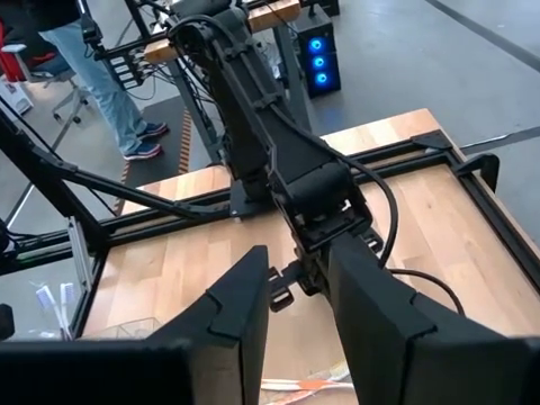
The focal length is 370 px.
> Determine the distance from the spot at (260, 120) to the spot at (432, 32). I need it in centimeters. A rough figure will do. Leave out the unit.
304
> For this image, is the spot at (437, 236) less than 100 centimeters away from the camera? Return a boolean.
True
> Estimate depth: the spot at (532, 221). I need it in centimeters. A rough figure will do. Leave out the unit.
149
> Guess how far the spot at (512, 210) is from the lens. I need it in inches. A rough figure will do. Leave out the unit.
61
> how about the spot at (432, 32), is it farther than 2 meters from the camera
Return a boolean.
True
